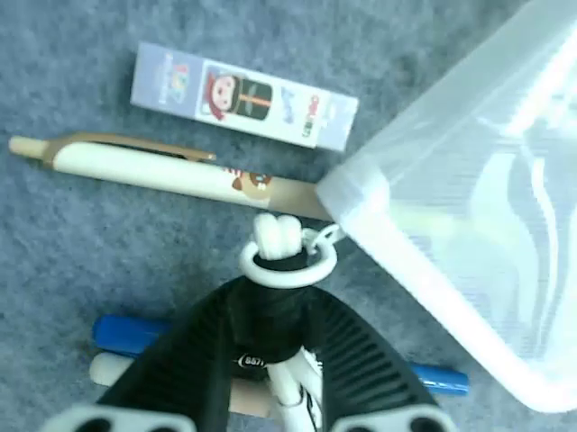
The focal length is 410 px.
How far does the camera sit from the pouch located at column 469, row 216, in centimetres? 14.3
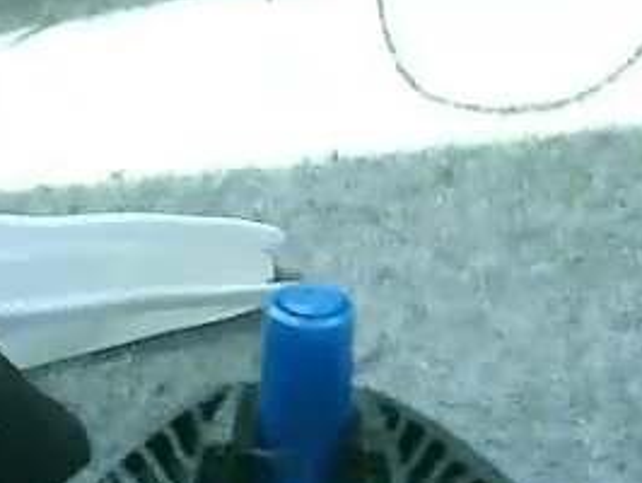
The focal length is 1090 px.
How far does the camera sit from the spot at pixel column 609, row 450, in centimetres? 27.6
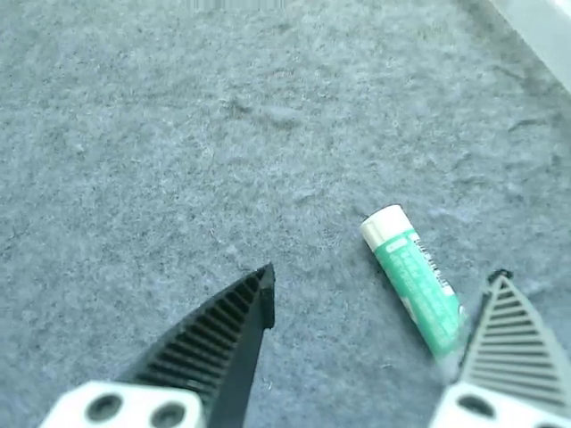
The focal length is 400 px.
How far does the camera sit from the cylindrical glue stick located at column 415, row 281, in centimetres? 15.9
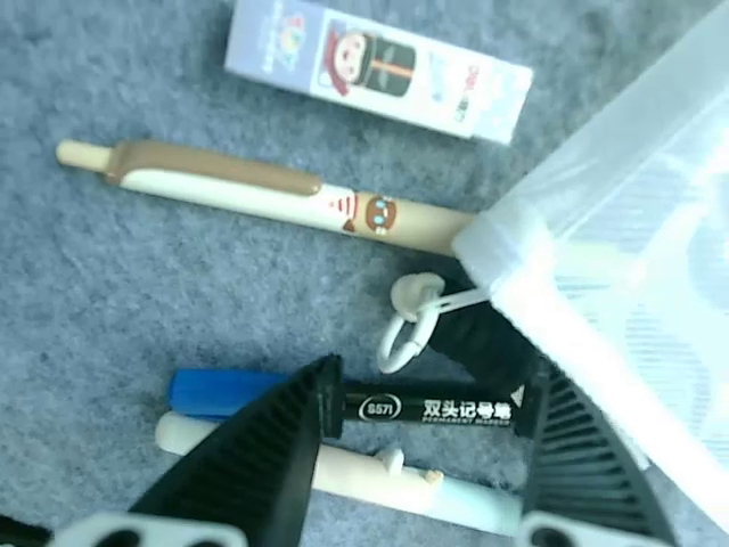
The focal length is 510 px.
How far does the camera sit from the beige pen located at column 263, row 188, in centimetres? 11.9
